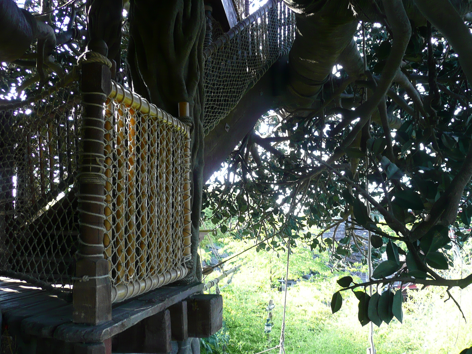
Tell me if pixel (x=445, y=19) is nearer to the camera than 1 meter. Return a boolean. false
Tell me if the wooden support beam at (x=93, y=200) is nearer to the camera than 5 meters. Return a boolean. true
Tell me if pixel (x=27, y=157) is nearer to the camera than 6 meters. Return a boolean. true
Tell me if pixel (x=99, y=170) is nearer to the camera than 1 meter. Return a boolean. false
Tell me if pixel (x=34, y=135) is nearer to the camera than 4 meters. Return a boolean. true
